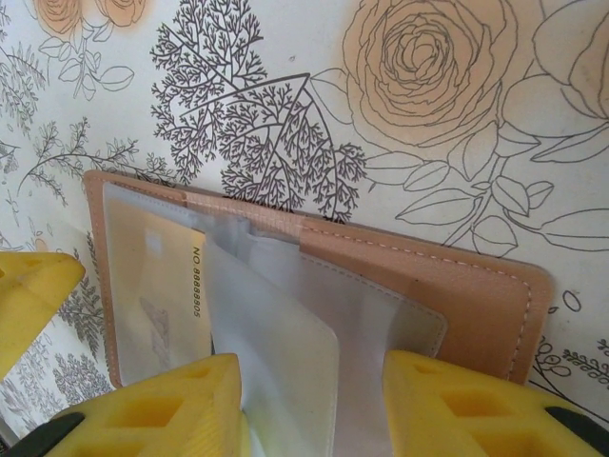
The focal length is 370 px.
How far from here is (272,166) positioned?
10.6 cm

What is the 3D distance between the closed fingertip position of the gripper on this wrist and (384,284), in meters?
0.03

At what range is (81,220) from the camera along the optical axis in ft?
0.56

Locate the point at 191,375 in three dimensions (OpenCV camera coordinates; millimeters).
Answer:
(-24, 31, 78)

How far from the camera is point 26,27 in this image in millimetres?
158

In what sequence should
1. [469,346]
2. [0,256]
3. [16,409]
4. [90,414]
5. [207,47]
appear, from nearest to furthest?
[90,414] → [469,346] → [207,47] → [0,256] → [16,409]

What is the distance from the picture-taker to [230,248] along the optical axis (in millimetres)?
121

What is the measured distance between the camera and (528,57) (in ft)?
0.23

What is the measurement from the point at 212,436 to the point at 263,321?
0.05m

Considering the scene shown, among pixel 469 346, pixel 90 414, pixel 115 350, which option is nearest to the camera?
pixel 90 414

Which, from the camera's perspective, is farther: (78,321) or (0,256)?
(78,321)

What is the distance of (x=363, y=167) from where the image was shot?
9.2 cm

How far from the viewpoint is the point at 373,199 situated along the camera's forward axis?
9.2cm

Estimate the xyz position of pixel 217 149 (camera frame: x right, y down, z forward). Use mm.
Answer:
(-28, -24, 116)

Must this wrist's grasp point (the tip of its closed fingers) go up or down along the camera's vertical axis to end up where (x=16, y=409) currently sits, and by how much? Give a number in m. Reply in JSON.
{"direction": "down", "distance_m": 0.104}

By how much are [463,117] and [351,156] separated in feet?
0.09

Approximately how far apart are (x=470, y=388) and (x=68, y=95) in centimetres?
17.6

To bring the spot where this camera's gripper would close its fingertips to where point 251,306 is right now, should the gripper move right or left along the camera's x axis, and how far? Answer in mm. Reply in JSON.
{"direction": "left", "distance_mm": 19}

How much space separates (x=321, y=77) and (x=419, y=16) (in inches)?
1.02

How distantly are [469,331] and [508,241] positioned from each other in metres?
0.02

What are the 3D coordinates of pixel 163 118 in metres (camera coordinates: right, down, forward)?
(-0.049, -0.037, 0.126)

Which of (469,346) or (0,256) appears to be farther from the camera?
(0,256)

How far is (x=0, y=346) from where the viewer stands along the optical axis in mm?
148

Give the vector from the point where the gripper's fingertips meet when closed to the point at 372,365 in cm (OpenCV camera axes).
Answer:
(1.7, 0.2, 0.7)

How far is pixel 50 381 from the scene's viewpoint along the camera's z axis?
0.23 metres

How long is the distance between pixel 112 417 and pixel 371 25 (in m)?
0.09

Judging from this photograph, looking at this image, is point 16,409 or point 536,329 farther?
point 16,409
